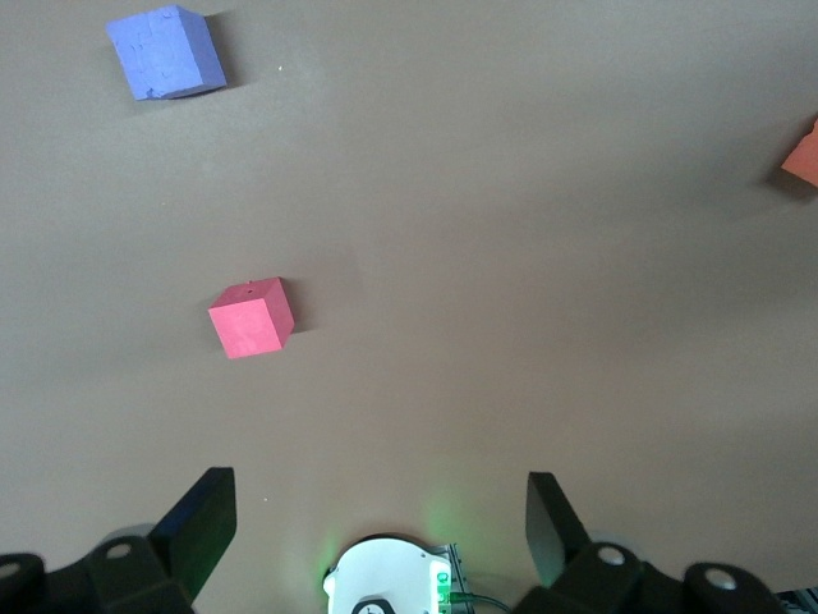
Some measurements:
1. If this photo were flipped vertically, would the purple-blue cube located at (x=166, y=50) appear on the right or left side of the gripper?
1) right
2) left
2
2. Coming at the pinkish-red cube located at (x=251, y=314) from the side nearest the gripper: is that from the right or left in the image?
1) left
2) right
2
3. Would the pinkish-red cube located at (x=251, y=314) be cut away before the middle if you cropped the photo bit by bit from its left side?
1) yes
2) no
1
